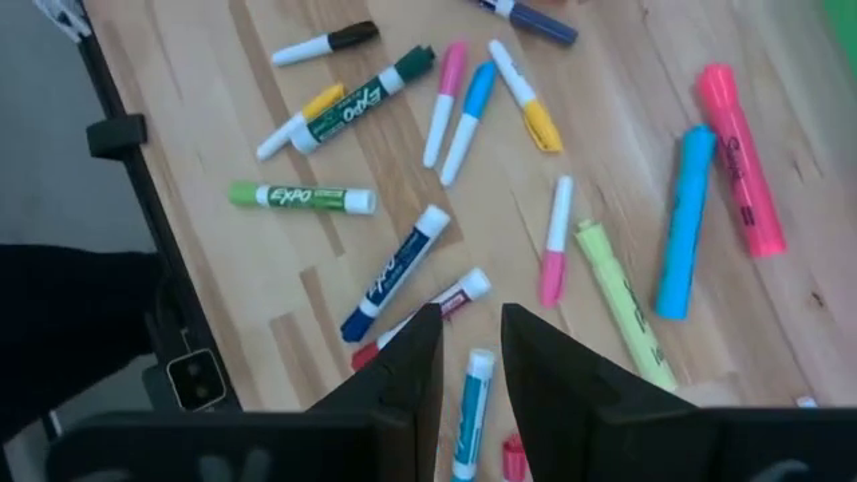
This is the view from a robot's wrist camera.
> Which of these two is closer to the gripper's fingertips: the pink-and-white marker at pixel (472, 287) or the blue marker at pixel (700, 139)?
pink-and-white marker
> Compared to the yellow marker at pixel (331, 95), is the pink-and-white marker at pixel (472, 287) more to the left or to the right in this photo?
right
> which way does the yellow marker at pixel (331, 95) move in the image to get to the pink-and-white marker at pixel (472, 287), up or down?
down
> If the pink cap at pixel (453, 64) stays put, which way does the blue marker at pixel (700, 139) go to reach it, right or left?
left
